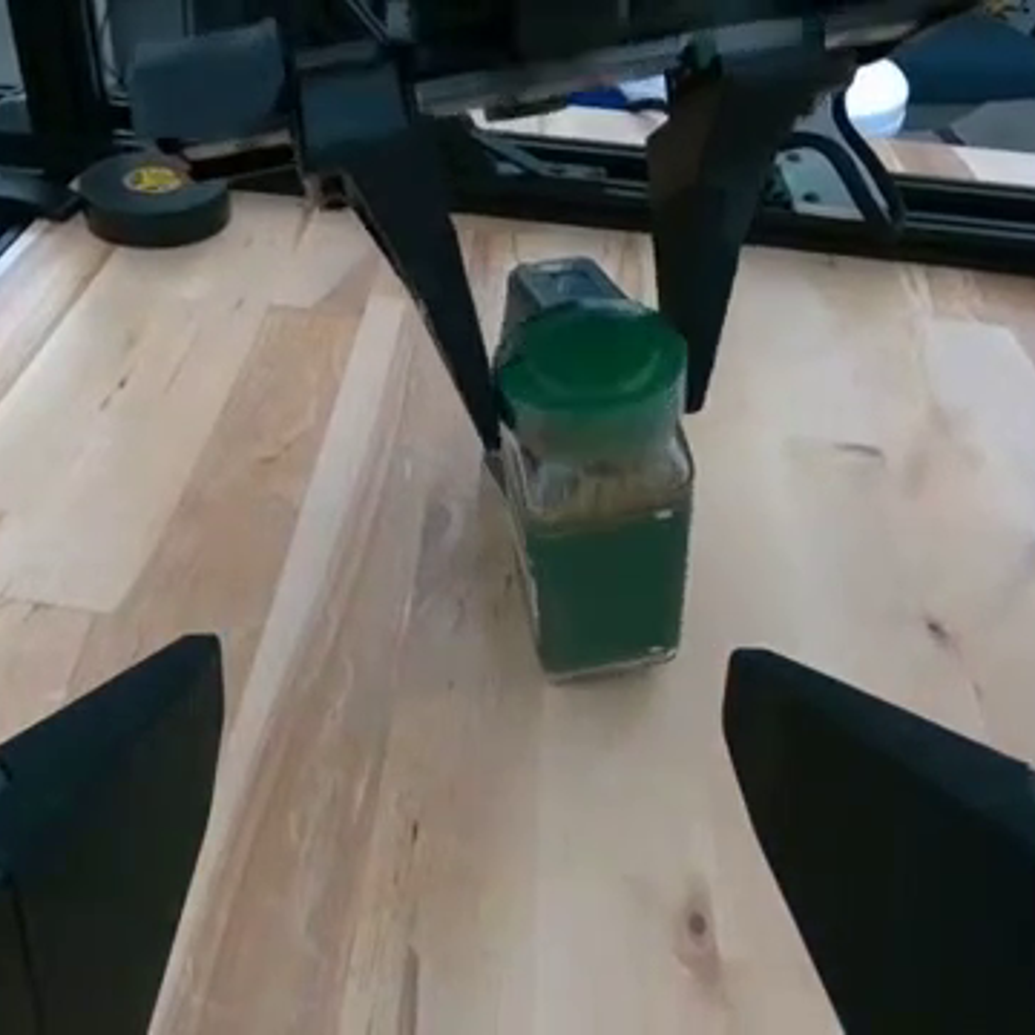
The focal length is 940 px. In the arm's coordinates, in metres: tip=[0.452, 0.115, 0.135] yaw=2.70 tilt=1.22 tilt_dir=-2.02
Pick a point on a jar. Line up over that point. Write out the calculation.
Jar: pixel (596, 504)
Spot straight below the gripper: below the picture
Error right in the picture ~ 0.041 m
Error up in the picture ~ 0.107 m
Picture right, in the arm's axes = (cos(yaw), sin(yaw)) = (cos(2.70), sin(2.70)) = (-0.904, 0.427)
Picture up, in the arm's axes = (-sin(yaw), cos(yaw)) = (-0.427, -0.904)
Move = error right * picture right + error up * picture up = 0.041 * (-0.904, 0.427) + 0.107 * (-0.427, -0.904) = (-0.083, -0.079) m
New position = tip + move = (0.452, 0.115) + (-0.083, -0.079) = (0.369, 0.036) m
Length of the move = sqrt((-0.083)**2 + (-0.079)**2) = 0.115 m
Lined up before the move (within 0.02 m)? 0.115 >= 0.02, so no
